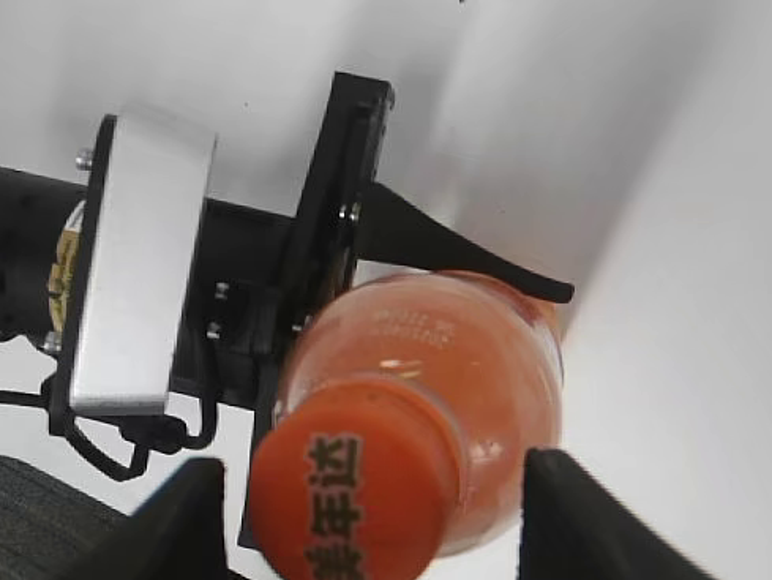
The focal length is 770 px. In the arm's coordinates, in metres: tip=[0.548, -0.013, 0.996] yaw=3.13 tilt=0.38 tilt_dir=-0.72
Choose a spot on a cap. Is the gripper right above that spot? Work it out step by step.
Cap: pixel (356, 474)
Where the gripper would land: (375, 512)
Offset right in the picture ≈ 0.001 m
Offset up in the picture ≈ 0.012 m
Picture right, in the arm's axes = (cos(yaw), sin(yaw)) = (cos(3.13), sin(3.13)) = (-1.000, 0.012)
Picture up, in the arm's axes = (-sin(yaw), cos(yaw)) = (-0.012, -1.000)
Move = offset right × picture right + offset up × picture up = 0.001 × (-1.000, 0.012) + 0.012 × (-0.012, -1.000) = (-0.001, -0.012) m
Target = tip + move = (0.548, -0.013) + (-0.001, -0.012) = (0.547, -0.025) m
Length of the move = √((-0.001)² + (-0.012)²) = 0.012 m
Lined up (within 0.02 m)? 0.012 < 0.02, so yes
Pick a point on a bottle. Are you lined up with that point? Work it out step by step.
Bottle: pixel (419, 391)
Where the gripper would land: (375, 512)
Offset right in the picture ≈ 0.007 m
Offset up in the picture ≈ 0.021 m
Picture right, in the arm's axes = (cos(yaw), sin(yaw)) = (cos(3.13), sin(3.13)) = (-1.000, 0.012)
Picture up, in the arm's axes = (-sin(yaw), cos(yaw)) = (-0.012, -1.000)
Move = offset right × picture right + offset up × picture up = 0.007 × (-1.000, 0.012) + 0.021 × (-0.012, -1.000) = (-0.007, -0.021) m
Target = tip + move = (0.548, -0.013) + (-0.007, -0.021) = (0.541, -0.034) m
Length of the move = √((-0.007)² + (-0.021)²) = 0.022 m
Lined up (within 0.02 m)? 0.022 ≥ 0.02, so no
